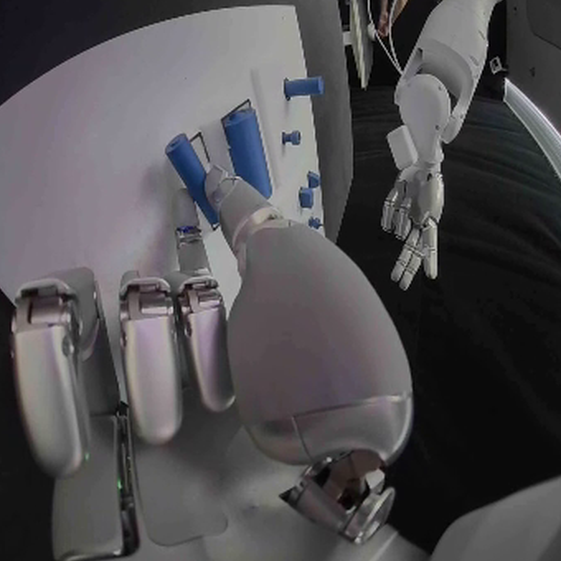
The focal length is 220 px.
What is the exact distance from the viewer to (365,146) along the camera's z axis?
4.613ft

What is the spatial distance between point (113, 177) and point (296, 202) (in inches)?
9.32

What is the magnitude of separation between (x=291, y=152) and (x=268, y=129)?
59 millimetres

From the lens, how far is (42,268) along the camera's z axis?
0.208 ft

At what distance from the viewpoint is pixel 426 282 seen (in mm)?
855

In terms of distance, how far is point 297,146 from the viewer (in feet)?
0.911

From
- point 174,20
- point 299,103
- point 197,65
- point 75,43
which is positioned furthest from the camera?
point 299,103

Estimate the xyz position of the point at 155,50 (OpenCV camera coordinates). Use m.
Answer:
(-0.073, -0.114, 0.091)

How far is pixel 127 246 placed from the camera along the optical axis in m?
0.106

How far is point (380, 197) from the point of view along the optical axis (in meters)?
1.140

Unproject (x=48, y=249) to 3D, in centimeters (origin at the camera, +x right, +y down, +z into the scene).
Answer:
(-10.7, -0.8, 6.5)

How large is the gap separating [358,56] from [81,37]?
1726 millimetres

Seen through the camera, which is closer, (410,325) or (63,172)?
(63,172)

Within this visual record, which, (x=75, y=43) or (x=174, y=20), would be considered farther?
(x=174, y=20)

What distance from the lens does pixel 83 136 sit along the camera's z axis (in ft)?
0.228

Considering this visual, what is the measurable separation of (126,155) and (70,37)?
6.4 centimetres

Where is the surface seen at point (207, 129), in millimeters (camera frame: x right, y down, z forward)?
(-52, -90, 141)

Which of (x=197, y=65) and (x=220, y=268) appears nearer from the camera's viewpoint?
(x=197, y=65)

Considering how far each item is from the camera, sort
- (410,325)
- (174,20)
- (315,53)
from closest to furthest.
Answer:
(174,20) → (315,53) → (410,325)

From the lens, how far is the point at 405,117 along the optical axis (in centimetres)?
25.8

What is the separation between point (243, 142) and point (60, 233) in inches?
4.92

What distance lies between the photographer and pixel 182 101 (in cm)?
11.7

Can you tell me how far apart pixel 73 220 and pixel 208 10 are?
0.534 ft
